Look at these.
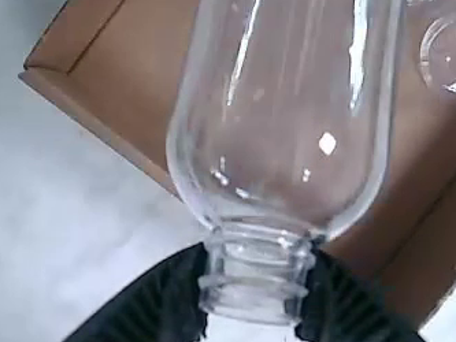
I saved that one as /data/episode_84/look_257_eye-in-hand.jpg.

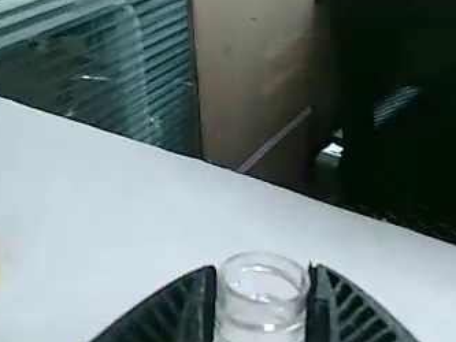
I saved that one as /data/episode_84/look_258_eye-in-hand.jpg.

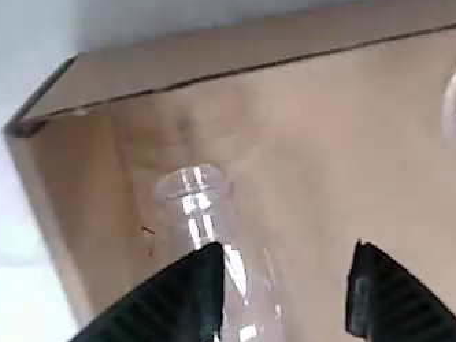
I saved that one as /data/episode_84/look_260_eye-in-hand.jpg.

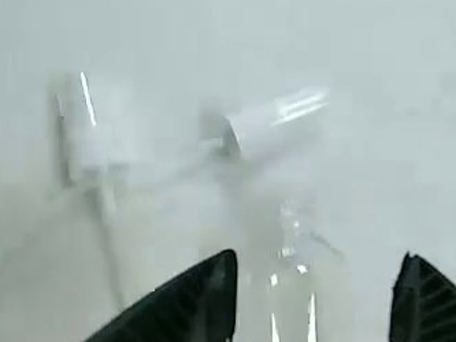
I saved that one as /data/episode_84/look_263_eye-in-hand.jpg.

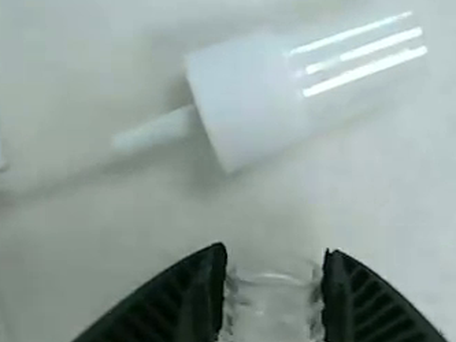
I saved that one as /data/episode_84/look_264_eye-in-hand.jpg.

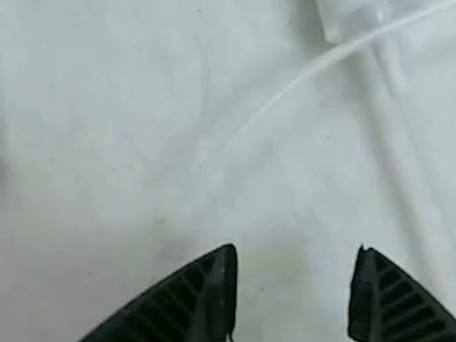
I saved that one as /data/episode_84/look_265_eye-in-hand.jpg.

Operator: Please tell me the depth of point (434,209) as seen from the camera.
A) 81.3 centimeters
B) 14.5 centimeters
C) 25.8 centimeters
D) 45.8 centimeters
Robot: B
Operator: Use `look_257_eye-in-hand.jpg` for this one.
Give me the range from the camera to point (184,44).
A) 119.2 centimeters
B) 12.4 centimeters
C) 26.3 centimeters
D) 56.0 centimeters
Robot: C
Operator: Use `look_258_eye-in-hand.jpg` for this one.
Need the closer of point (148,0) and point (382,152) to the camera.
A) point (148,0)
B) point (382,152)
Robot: B
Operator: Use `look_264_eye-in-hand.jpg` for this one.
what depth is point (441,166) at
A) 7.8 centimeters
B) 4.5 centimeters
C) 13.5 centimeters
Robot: C
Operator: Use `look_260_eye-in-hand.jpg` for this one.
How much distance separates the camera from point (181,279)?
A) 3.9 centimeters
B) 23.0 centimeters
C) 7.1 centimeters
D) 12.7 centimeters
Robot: D
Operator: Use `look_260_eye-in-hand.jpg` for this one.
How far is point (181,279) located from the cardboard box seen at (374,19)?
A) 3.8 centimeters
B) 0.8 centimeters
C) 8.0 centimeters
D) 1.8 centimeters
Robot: C
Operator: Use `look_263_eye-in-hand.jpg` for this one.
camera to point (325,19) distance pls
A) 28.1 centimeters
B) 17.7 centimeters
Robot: A
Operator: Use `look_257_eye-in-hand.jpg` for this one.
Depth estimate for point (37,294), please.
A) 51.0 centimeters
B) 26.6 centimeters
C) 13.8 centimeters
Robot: B
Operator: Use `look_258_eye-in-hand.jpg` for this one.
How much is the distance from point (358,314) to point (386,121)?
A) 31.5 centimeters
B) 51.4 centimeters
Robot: B
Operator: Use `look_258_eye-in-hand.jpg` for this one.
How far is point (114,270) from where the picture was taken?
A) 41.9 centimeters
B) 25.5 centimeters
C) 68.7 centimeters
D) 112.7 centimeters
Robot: A
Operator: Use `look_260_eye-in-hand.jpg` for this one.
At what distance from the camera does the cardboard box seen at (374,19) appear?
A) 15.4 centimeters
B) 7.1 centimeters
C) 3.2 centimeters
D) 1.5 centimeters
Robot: A
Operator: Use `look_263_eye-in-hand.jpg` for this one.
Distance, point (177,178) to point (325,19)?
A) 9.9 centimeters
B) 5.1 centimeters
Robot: A
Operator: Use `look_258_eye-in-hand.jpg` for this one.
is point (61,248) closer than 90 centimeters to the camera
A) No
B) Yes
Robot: B
